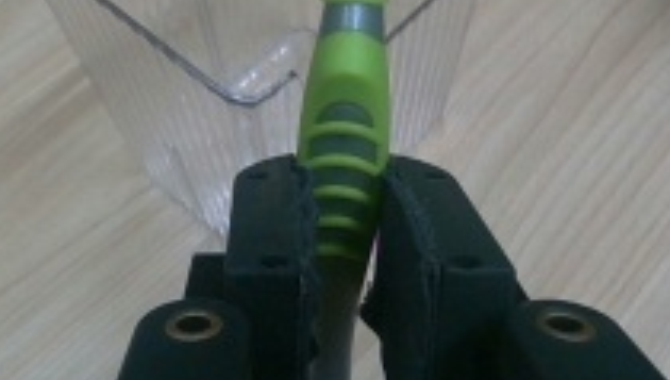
1. Give the 3D distance separating the bin at (237,4) and the point at (46,295).
around 0.130 m
2. How far back from the lens is the point at (161,81)?
around 0.172 m
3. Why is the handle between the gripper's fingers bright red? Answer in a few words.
It isn't red; it's green and grey.
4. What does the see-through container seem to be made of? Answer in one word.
Plastic
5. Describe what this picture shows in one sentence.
A dark gripper holds a green and grey handle in front of a clear ribbed container on a light wood-grain surface.
